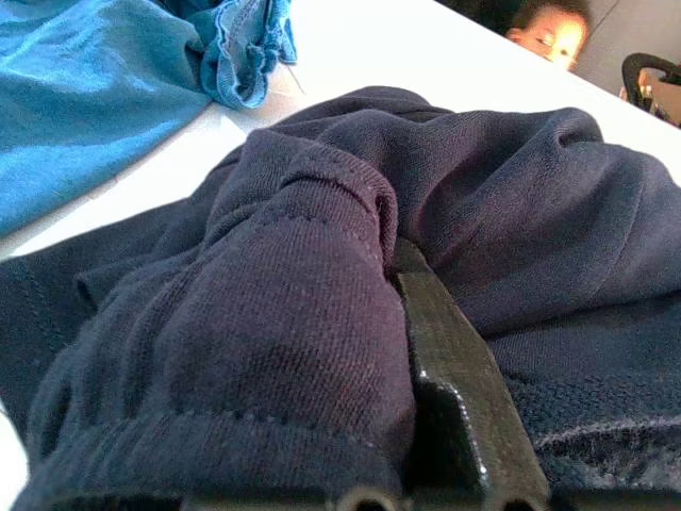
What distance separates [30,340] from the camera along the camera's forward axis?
102 mm

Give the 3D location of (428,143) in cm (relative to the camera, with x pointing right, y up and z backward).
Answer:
(2.0, 2.4, -9.7)

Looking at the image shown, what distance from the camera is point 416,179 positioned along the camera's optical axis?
0.313ft

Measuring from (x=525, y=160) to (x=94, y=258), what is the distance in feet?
0.39

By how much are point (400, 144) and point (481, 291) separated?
39mm

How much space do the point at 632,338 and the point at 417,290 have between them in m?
0.06

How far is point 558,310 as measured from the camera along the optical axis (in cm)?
9.7

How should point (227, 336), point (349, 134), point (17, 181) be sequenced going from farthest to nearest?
point (17, 181), point (349, 134), point (227, 336)

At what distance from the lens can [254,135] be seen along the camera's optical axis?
0.336 ft

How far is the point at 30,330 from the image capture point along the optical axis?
10.3 cm

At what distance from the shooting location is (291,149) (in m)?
0.09

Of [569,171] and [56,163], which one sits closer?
[569,171]

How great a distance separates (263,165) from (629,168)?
0.09m

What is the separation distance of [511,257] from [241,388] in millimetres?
73

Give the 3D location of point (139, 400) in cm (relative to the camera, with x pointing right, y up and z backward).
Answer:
(-2.7, -2.0, -5.8)

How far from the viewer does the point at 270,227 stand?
6.4cm

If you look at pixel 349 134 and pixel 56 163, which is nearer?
pixel 349 134

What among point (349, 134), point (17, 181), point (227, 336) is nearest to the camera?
point (227, 336)

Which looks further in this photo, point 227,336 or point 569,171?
point 569,171

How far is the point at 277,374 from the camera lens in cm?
5.3

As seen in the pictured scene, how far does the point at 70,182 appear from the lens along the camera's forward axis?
0.501 ft

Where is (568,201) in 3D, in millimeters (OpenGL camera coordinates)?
(53, 11, -100)
